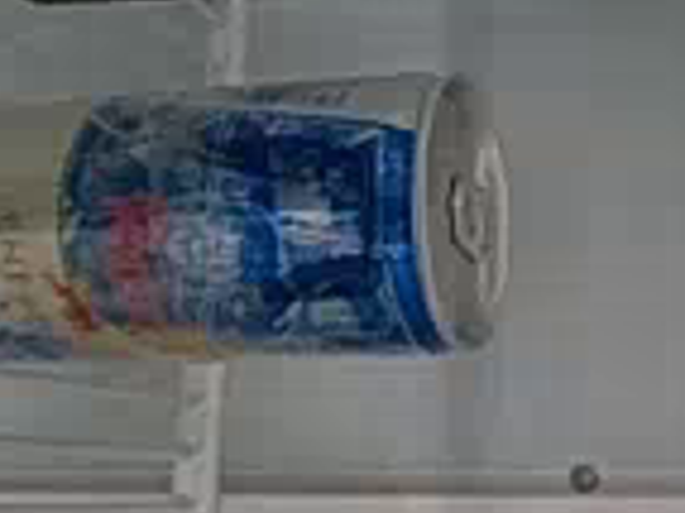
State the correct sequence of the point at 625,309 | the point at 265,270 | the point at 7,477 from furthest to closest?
the point at 7,477, the point at 625,309, the point at 265,270

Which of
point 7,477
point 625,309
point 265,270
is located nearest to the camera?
point 265,270

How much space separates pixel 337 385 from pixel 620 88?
0.144 m

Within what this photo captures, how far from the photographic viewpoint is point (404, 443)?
0.359m

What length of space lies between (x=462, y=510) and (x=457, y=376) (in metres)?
0.049

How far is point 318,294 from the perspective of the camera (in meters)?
0.181

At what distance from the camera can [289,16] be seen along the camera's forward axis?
1.331 ft

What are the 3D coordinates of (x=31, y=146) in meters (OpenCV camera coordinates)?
(-0.056, -0.020, 0.207)

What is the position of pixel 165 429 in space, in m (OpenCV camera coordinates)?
(-0.059, 0.060, 0.375)

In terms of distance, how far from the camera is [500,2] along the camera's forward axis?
37.6 centimetres

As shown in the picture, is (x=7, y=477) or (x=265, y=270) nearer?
(x=265, y=270)

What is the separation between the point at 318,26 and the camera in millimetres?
401

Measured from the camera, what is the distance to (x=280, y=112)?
7.44 inches

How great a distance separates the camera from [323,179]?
0.178 m

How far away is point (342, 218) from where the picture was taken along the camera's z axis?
17.6 cm

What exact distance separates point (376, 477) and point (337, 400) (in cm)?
3.0

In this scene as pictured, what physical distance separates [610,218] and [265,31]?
151 mm

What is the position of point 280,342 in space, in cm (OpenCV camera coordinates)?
(-1.0, 1.6, 19.3)

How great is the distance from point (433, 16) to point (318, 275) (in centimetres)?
22.8

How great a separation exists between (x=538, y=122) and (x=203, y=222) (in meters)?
0.203

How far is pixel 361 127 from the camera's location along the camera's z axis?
17.9 cm
